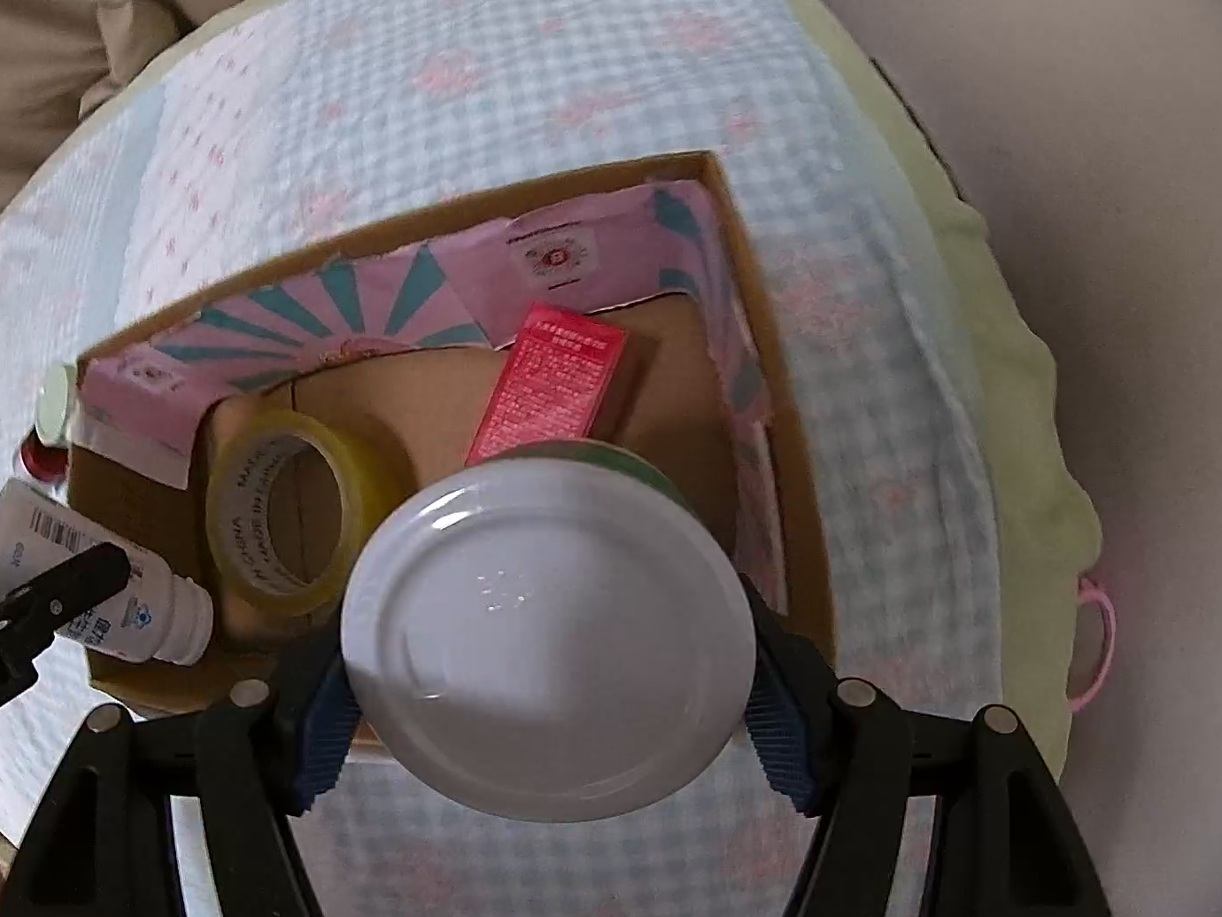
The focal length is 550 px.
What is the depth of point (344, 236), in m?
0.169
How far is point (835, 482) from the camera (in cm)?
21.0
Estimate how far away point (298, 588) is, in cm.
22.9
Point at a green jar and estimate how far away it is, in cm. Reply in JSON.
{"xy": [549, 654], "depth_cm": 8.2}
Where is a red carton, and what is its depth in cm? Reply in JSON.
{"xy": [553, 384], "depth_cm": 20.4}
